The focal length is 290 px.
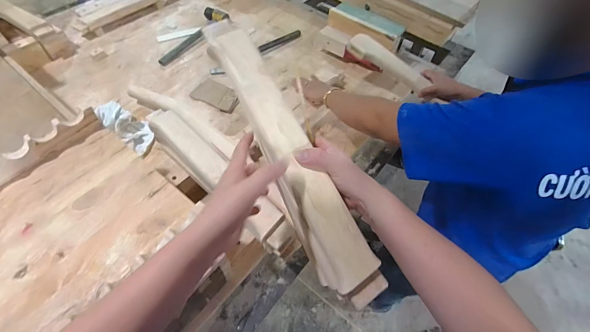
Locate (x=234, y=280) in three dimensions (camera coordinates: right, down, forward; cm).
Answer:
(-12.3, 23.0, 58.6)

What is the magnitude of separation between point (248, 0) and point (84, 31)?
0.62 m

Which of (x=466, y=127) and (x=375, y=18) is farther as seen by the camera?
(x=375, y=18)

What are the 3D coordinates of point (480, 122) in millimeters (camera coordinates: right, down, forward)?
(265, -63, 417)

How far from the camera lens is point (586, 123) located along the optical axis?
1.117ft

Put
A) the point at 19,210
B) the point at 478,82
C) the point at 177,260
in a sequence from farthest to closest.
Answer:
the point at 478,82 → the point at 19,210 → the point at 177,260

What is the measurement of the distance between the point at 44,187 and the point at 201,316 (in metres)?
0.36

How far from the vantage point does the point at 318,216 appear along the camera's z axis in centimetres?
35.0

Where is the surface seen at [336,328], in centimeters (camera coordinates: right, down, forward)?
(17.6, 69.0, 124.0)

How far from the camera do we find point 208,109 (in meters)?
0.86

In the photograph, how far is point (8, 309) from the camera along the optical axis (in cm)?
40.8

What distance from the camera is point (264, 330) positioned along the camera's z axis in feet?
4.03

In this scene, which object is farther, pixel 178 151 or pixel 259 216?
pixel 178 151

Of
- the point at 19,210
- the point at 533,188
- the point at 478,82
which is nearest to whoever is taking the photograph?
the point at 533,188

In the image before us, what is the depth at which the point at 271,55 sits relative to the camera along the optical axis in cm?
100.8

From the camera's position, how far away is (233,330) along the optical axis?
56.6 centimetres

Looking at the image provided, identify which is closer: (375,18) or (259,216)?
(259,216)

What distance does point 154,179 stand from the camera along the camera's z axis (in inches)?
20.98

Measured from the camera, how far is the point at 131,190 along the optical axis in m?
0.52

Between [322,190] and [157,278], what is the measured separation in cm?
19.7

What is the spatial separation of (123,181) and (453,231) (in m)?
0.66

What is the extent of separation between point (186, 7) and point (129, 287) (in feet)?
3.93

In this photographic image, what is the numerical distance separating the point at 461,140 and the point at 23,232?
0.70 meters
